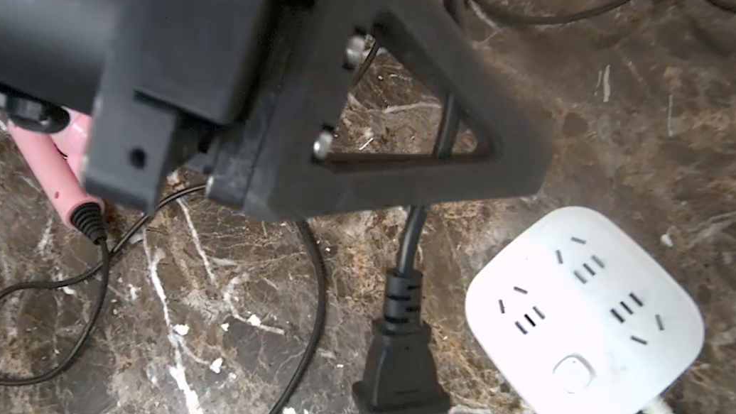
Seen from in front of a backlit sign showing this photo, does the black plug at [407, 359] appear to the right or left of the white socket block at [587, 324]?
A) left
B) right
A
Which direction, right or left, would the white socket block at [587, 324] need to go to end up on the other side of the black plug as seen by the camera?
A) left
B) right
A
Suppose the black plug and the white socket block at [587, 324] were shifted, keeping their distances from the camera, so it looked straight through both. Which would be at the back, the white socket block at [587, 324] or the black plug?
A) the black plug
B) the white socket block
B
